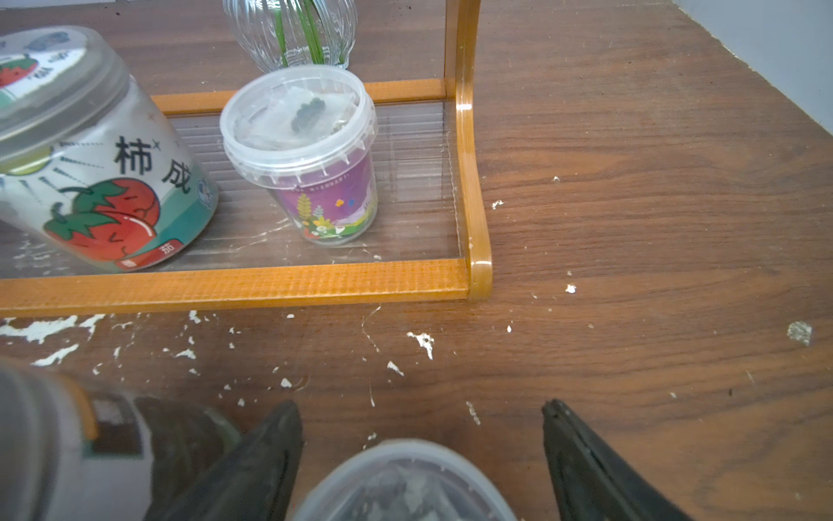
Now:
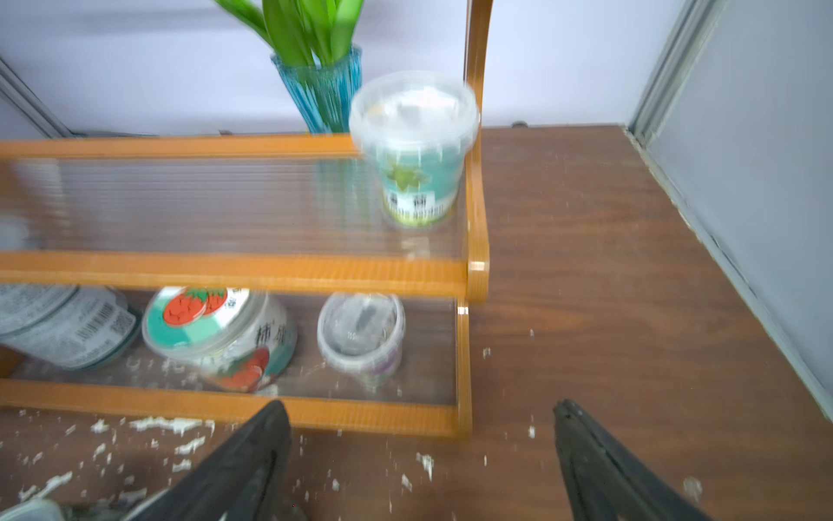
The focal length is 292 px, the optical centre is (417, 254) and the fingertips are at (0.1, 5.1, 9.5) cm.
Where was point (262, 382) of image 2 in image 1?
[158, 254]
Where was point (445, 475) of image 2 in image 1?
[452, 354]
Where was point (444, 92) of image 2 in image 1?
out of view
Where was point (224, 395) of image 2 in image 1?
[96, 276]
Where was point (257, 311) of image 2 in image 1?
[109, 103]
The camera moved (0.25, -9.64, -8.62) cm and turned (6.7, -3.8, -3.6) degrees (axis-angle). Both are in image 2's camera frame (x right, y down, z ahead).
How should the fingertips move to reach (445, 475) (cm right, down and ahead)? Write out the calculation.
Same point in image 1: (452, 354)
Lens distortion: small, but non-square pixels can throw off triangulation
Estimated depth ~ 23.5 cm
Right of the camera ~ 2.2 cm
Down from the camera ~ 16.6 cm
From the fingertips = (right, down, depth) - fingertips = (2.2, 16.6, 23.5) - (0.1, 5.1, 9.5) = (2.1, 11.5, 14.0) cm
Is that point where the fingertips would close? no
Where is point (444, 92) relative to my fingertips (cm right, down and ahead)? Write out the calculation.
Same point in image 1: out of view, so can't triangulate
Estimated depth ~ 16.3 cm
Right of the camera ~ 1.5 cm
Down from the camera ~ -8.4 cm
From the fingertips = (right, down, depth) - fingertips = (1.5, -8.4, 16.3) - (0.1, 5.1, 9.5) = (1.4, -13.5, 6.8) cm
Is that point where the fingertips would close? no
